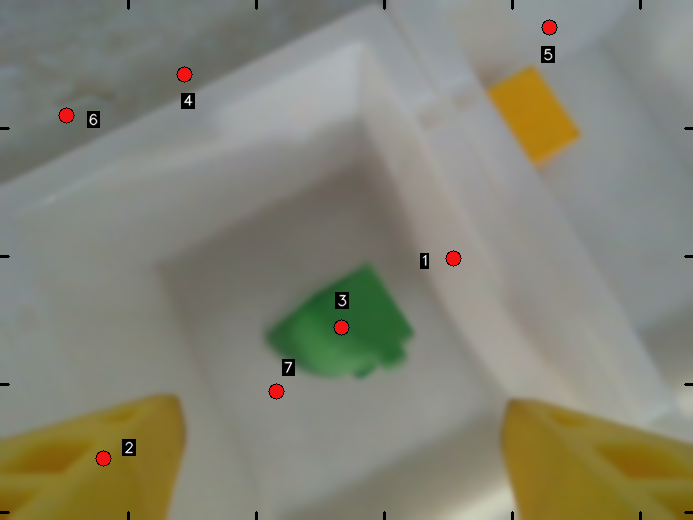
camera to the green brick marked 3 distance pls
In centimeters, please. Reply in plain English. The green brick marked 3 appears at a camera distance of 14.7 centimeters.
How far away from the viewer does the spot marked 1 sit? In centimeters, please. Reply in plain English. From the lens, the spot marked 1 is about 12.7 centimeters away.
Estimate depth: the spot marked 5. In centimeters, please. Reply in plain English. The spot marked 5 appears at a camera distance of 15.2 centimeters.
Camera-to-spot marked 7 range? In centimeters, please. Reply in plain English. Relative to the camera, the spot marked 7 sits at a depth of 17.2 centimeters.
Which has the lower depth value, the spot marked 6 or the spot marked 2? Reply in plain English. Of the spot marked 6 and the spot marked 2, nearest the camera position is the spot marked 2.
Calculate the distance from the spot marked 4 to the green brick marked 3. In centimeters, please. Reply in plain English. As the crow flies, the spot marked 4 to the green brick marked 3 is 14.1 centimeters.
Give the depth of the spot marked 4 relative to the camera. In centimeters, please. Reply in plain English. In camera coordinates, the spot marked 4 has a depth of 19.6 centimeters.
